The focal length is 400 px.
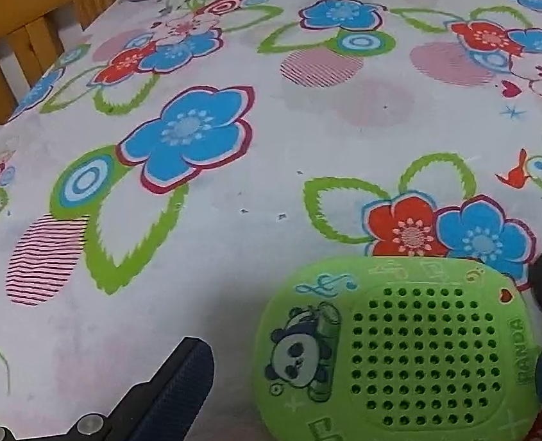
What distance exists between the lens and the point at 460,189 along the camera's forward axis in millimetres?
154

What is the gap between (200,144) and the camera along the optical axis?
207mm

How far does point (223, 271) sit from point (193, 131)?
3.81 inches

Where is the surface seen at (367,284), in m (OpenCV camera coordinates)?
(0.032, 0.021, 0.126)

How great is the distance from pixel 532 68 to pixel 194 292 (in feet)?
0.813

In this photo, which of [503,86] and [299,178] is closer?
[299,178]

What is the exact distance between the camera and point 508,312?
10.7 centimetres

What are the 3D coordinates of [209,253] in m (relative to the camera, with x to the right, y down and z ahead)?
(-0.025, 0.013, 0.159)

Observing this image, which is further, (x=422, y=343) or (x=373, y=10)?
(x=373, y=10)

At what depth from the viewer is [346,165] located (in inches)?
6.91

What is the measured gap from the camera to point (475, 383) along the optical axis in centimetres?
9.7

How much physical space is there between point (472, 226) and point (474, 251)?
13 millimetres

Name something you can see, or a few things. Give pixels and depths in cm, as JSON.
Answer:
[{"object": "table", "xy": [240, 180], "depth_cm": 18.2}, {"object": "green case", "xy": [394, 369], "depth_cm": 10.6}]

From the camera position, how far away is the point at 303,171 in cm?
17.8

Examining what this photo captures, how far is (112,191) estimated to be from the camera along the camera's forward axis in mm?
198

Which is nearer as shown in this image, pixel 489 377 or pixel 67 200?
pixel 489 377

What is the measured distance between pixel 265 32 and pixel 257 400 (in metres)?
0.271

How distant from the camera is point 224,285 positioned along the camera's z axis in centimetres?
14.7
